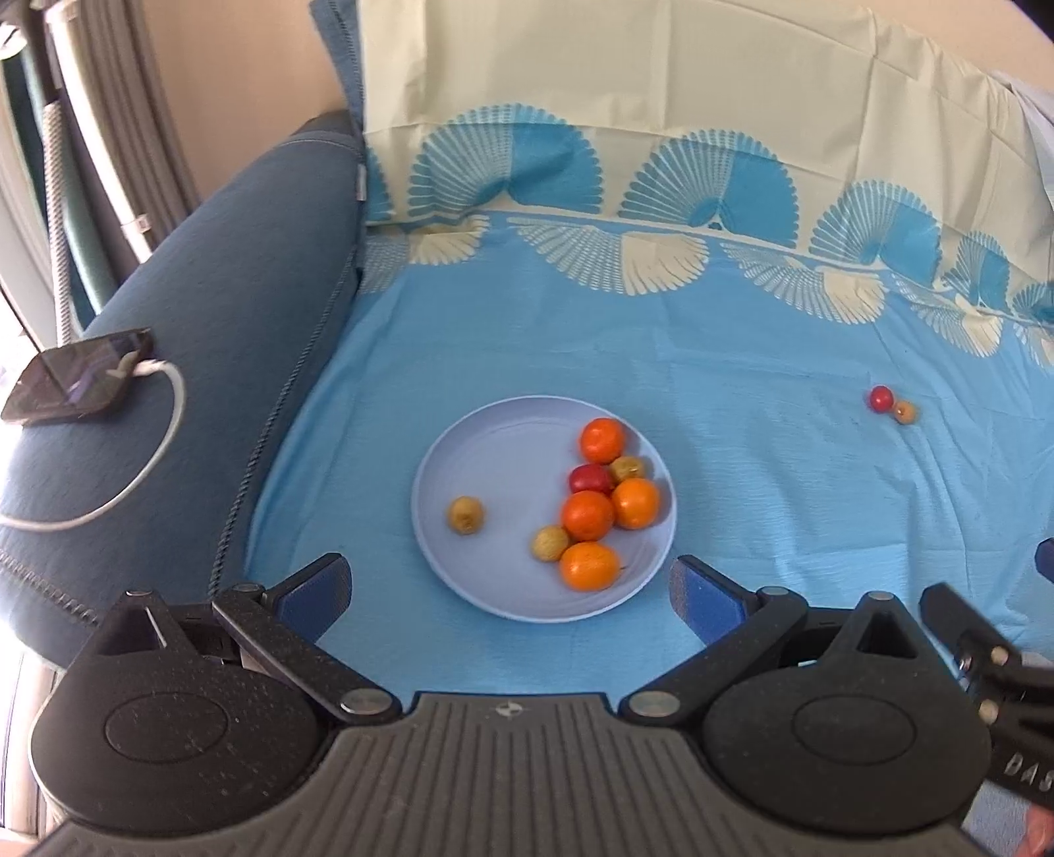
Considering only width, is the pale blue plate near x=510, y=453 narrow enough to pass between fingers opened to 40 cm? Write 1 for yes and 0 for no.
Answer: 1
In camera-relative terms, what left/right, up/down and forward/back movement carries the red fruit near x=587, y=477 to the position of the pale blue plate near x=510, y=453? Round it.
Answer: 6 cm left, 2 cm up, 3 cm forward.
